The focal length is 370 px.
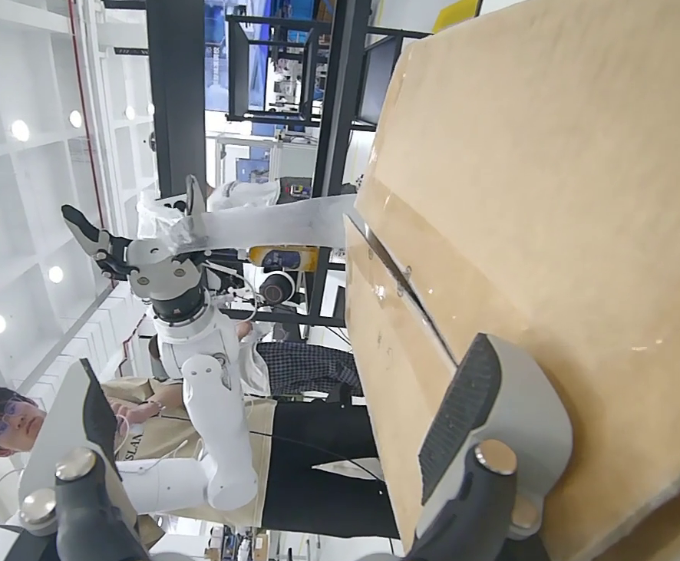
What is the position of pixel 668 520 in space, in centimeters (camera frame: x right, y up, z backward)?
(6.6, -4.8, -7.1)

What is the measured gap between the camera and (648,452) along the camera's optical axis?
7.1 cm

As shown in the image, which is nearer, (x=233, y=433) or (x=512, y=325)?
(x=512, y=325)

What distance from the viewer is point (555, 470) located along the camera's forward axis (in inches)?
3.06

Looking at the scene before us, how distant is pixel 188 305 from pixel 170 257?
0.066m

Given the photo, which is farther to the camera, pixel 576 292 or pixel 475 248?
pixel 475 248

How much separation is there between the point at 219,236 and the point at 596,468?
335 millimetres

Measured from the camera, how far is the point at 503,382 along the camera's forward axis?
0.083 m

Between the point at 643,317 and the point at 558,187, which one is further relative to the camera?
the point at 558,187

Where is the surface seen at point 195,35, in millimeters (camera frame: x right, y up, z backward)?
(-305, 515, -782)

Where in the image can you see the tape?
(288, 215)

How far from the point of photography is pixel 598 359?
0.086 m

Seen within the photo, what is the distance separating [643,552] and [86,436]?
0.125m

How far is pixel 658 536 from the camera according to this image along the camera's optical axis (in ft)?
0.237

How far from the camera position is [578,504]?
0.263 feet

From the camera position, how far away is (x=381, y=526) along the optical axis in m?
0.870

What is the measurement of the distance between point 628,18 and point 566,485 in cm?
11.4

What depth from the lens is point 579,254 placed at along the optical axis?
0.098 metres
